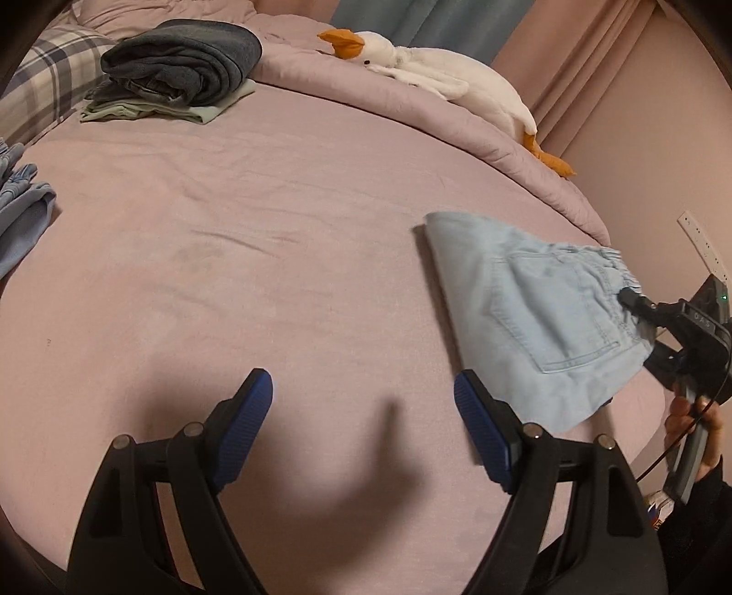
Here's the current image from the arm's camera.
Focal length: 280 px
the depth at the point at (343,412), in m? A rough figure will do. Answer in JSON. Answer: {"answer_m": 0.14}
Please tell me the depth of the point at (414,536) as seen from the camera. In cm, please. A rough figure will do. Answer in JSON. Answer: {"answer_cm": 11}
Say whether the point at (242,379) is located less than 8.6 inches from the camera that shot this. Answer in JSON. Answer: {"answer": true}
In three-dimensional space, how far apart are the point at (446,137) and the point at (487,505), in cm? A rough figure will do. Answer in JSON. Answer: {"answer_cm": 59}
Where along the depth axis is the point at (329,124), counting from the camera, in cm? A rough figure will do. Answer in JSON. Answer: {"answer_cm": 35}
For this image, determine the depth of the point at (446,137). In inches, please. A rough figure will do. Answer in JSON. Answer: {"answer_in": 19}
